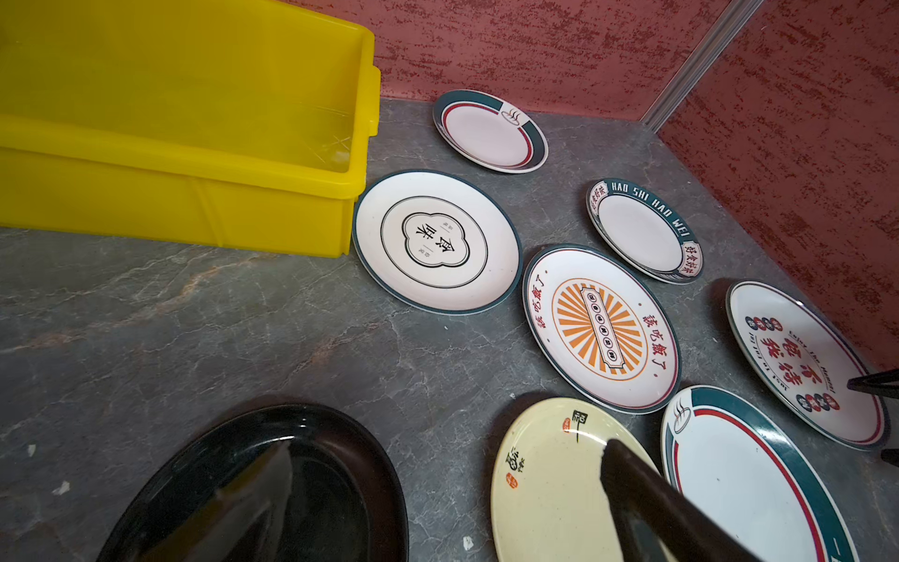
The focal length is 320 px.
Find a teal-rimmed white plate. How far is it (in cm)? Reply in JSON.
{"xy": [485, 127], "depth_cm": 49.3}
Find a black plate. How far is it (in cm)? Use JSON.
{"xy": [344, 521], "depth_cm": 19.3}
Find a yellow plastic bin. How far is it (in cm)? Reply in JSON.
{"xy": [188, 118], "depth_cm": 32.7}
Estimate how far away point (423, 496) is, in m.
0.217
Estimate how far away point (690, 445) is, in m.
0.292
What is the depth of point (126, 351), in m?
0.214
